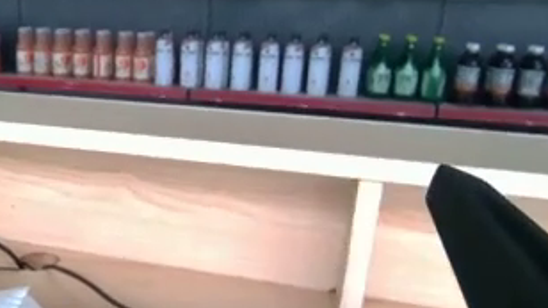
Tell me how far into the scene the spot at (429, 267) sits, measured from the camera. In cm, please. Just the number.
53.4
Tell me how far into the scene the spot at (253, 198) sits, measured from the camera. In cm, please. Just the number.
53.9
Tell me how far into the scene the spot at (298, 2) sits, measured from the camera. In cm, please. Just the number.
203.1
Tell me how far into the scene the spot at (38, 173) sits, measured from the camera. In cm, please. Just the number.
56.3
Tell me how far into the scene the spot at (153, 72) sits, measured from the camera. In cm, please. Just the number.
199.5
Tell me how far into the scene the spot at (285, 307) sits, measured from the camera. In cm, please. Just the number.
52.2
